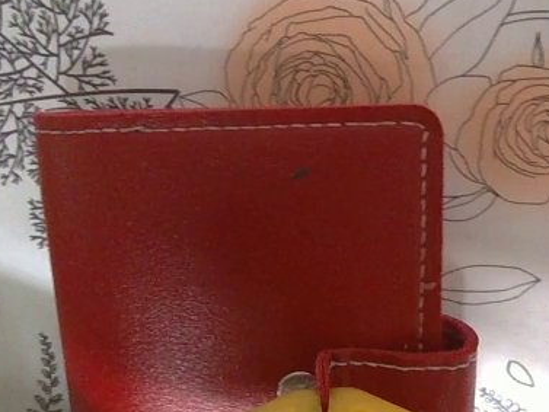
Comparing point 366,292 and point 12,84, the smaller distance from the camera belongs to point 366,292.
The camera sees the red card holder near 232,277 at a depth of 10.4 cm.
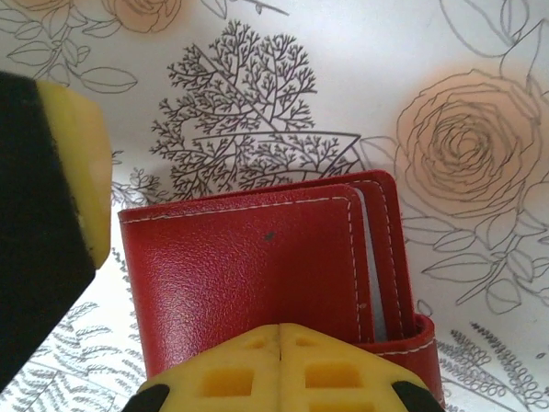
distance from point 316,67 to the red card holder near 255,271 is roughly 5.9 cm
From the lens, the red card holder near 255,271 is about 9.4 cm away.
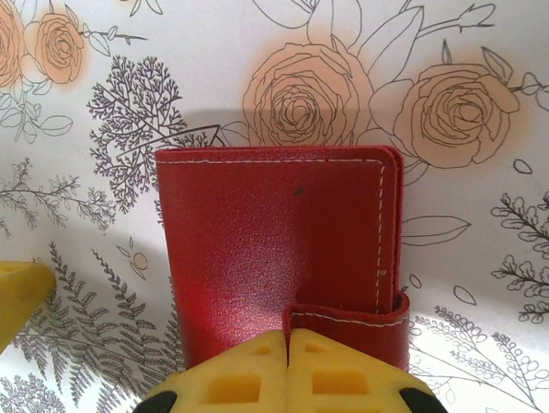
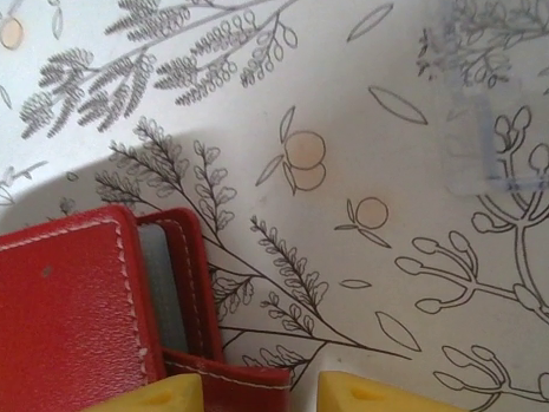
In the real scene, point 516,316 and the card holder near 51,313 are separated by 10.2 cm, point to point.
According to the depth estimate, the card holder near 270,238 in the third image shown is 10.0 cm from the camera.
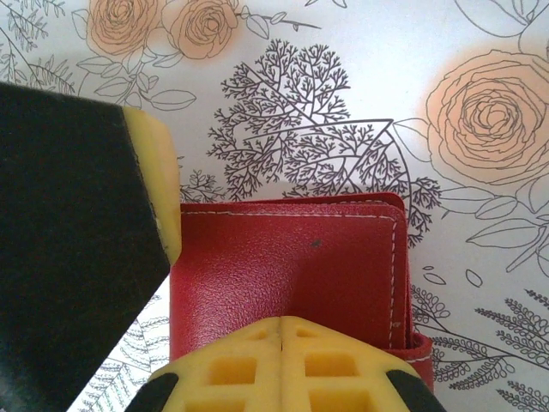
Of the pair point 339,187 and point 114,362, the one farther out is point 114,362.
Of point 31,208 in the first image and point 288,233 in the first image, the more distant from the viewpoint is point 31,208 in the first image.
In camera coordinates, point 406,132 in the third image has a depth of 9.5 cm.
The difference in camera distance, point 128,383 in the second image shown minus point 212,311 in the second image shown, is 2.7 cm.
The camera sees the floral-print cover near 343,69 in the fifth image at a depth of 11.0 cm.
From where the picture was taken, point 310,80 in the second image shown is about 10.3 cm away.
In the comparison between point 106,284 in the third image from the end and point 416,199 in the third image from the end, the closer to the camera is point 416,199 in the third image from the end.
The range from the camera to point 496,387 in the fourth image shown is 9.2 cm.
